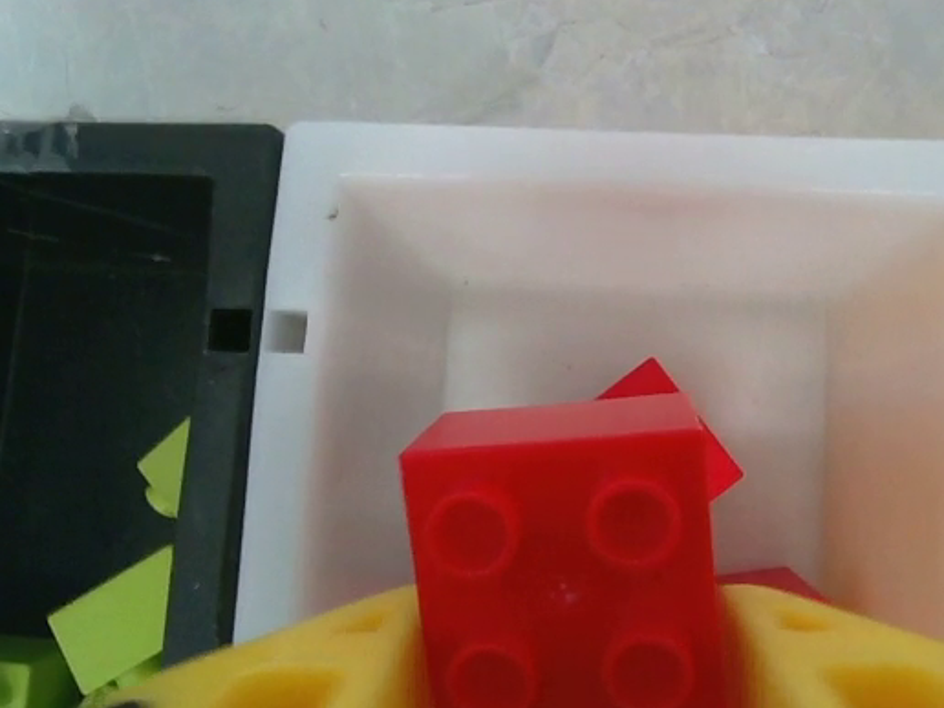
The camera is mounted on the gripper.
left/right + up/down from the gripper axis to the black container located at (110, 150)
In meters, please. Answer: 0.078 to the left, 0.050 up
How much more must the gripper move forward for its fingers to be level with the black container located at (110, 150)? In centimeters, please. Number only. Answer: 5.3
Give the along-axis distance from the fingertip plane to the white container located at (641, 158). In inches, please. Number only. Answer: 1.9
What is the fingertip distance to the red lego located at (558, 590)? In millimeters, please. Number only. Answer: 18
